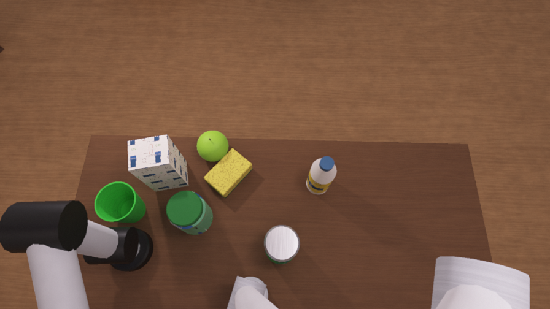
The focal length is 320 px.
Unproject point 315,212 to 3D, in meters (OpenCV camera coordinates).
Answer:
(0.100, 0.143, 0.799)

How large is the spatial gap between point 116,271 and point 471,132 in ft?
6.255

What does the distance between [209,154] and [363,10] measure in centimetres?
185.9

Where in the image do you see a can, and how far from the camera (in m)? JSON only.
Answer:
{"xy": [281, 244], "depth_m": 0.665}

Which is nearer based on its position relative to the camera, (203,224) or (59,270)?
(59,270)

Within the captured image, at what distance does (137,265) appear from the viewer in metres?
0.721

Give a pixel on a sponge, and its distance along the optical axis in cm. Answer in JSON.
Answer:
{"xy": [228, 173], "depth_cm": 79.6}

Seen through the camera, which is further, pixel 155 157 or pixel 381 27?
pixel 381 27

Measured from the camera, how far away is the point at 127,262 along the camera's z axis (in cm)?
64.4

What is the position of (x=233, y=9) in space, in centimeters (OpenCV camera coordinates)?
(-27.8, -97.5, 218.3)

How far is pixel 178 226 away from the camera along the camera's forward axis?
0.682m

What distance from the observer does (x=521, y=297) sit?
0.697 ft

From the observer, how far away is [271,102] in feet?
6.312

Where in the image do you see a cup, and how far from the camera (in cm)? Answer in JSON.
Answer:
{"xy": [119, 203], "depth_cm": 78.5}

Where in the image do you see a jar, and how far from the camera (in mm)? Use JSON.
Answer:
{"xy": [189, 213], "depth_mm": 676}

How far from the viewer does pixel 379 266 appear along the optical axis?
0.755 m

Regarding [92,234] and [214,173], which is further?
[214,173]

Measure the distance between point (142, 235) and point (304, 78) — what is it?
1486 mm

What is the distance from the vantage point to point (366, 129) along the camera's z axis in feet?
6.120

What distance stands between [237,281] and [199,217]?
0.154m

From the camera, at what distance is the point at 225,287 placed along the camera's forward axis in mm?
736
